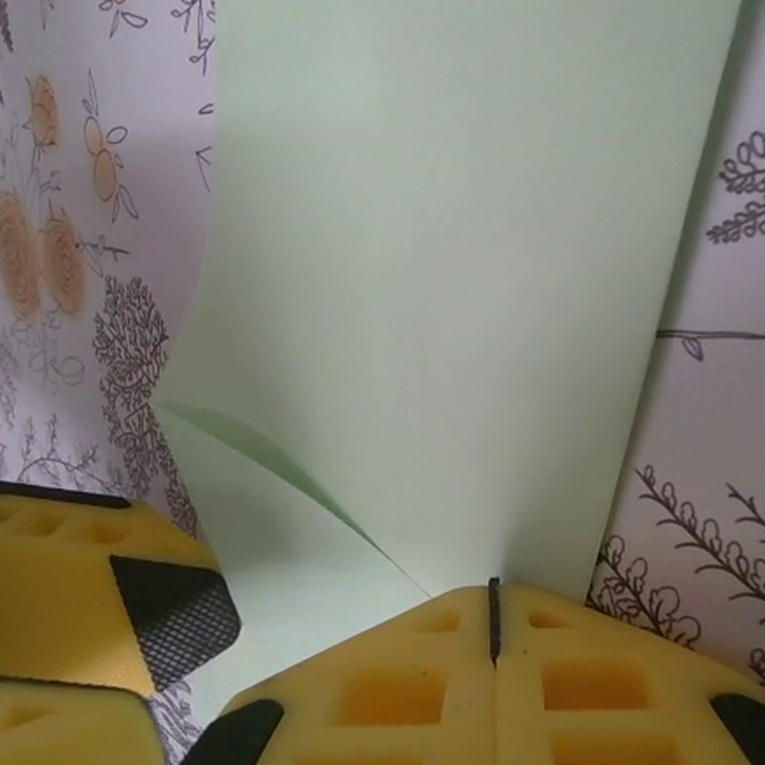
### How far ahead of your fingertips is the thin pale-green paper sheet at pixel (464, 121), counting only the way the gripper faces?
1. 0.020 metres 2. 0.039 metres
1.

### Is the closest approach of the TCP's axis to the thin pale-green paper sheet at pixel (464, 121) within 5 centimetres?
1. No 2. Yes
1.

